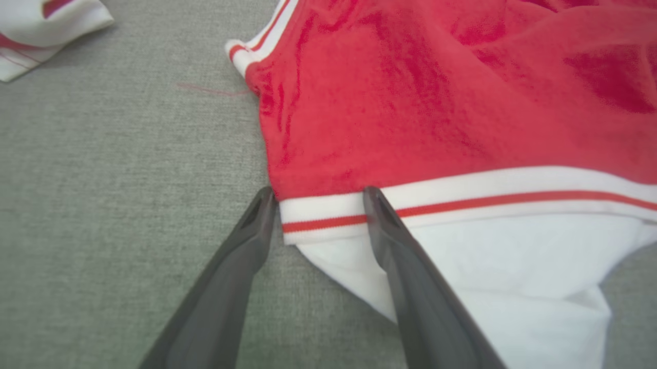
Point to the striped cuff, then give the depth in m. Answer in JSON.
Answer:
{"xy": [329, 216], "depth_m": 0.100}

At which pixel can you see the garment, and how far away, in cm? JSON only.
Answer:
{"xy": [436, 102], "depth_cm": 11.9}

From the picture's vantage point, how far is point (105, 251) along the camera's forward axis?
9.2 cm

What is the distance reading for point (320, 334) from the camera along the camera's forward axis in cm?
8.7

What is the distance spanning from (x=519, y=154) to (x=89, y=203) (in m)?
0.18

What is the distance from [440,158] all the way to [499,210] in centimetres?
3.2

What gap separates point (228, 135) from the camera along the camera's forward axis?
114mm

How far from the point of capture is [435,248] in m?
0.10

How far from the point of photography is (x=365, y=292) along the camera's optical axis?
0.09m

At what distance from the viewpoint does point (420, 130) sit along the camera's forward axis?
0.12m

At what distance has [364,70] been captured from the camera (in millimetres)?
131

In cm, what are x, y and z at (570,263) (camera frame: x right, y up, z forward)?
(9.5, -3.4, 9.4)

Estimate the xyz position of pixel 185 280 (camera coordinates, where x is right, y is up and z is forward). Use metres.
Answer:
(-0.052, -0.037, 0.090)

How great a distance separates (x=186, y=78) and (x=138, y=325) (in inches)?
4.37

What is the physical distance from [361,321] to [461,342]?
43 millimetres

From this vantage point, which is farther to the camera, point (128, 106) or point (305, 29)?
point (305, 29)

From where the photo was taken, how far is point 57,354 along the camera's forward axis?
7.8 cm

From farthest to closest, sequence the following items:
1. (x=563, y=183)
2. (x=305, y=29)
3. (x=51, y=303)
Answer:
(x=305, y=29)
(x=563, y=183)
(x=51, y=303)
